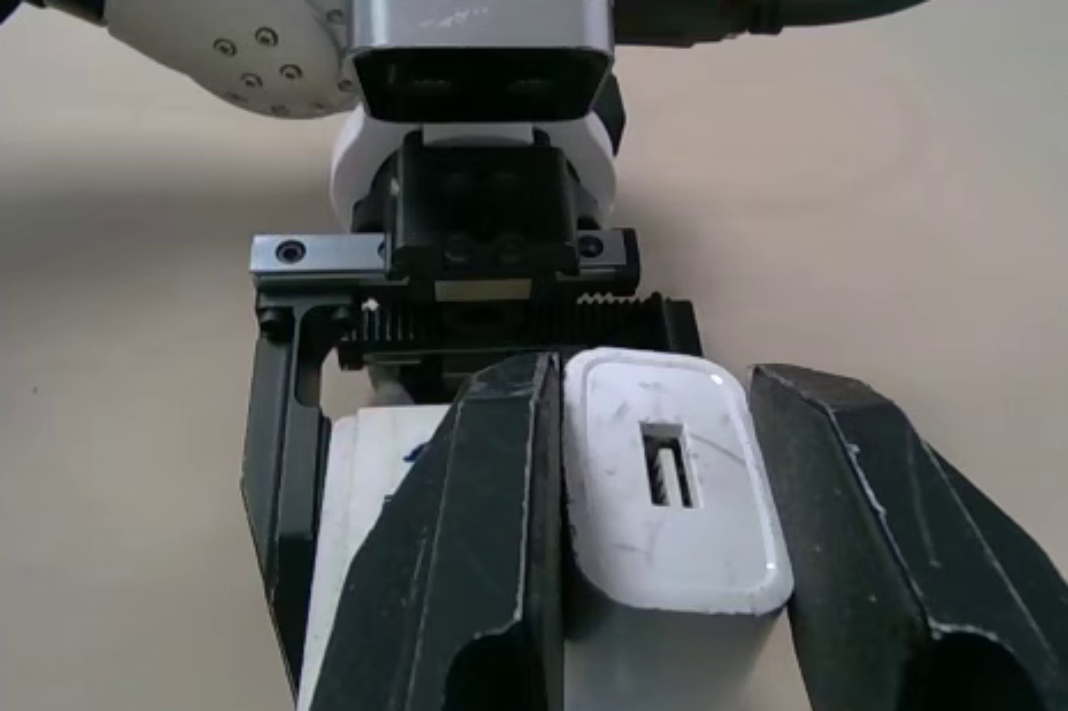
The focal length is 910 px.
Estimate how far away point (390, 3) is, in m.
0.137
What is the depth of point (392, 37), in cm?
13.7
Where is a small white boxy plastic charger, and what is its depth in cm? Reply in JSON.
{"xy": [677, 534], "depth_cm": 8.7}
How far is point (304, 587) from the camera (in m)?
0.150
